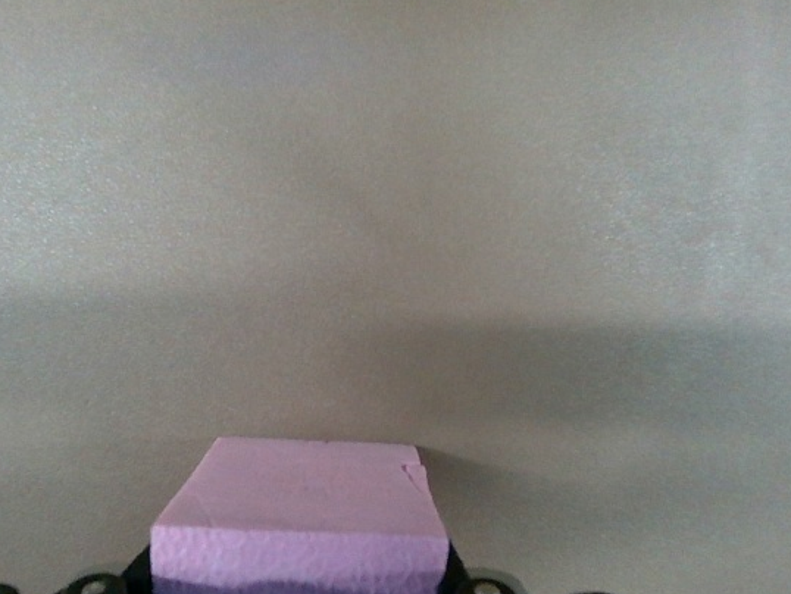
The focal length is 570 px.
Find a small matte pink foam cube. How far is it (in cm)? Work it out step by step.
Pixel: (299, 553)
Endpoints: (152, 560), (446, 560)
Size in pixels = 446 − 152 = 294 px
Actual size ≈ 5.9 cm
Depth = focal length × actual size / size in pixels = 570 × 5.9 / 294 = 11.4 cm
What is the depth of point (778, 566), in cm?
17.7
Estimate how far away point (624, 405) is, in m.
0.17
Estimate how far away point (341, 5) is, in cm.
15.9
